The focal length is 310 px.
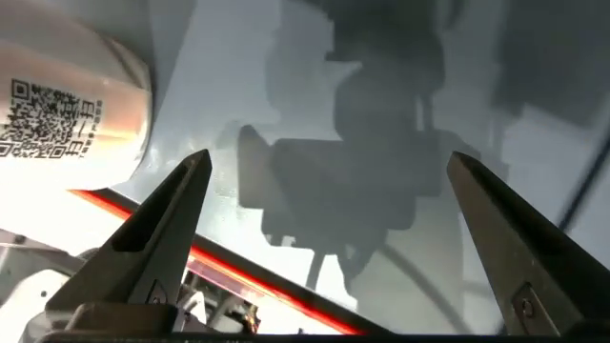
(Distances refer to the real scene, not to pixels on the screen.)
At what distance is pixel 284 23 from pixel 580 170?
0.531ft

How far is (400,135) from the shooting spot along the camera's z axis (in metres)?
0.156

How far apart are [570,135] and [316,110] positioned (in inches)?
4.81

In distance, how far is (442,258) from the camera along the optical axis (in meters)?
0.158

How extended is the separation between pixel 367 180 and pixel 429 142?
1.41 inches

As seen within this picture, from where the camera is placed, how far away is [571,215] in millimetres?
152

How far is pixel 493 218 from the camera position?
9.2 cm

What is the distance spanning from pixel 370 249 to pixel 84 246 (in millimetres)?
166

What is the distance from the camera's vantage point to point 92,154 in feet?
0.461

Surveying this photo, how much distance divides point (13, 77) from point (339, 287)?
16.1cm

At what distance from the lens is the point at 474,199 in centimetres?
10.4

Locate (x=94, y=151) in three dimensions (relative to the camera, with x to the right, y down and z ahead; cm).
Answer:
(-9.5, -0.9, 14.1)

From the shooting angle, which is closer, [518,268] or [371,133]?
[518,268]

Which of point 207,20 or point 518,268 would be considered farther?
point 207,20

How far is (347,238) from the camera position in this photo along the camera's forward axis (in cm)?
16.3

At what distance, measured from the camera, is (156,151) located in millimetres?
171

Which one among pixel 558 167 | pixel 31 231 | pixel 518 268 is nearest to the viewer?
pixel 518 268

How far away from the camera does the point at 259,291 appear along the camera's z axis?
0.563 ft

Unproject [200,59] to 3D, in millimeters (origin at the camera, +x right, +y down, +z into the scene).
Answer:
(-55, -59, 165)

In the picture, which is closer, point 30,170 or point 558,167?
point 30,170

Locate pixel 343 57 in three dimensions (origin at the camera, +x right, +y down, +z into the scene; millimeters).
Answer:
(20, -57, 156)

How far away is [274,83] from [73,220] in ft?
0.467

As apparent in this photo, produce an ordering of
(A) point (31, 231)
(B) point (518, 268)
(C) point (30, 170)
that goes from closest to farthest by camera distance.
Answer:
(B) point (518, 268), (C) point (30, 170), (A) point (31, 231)
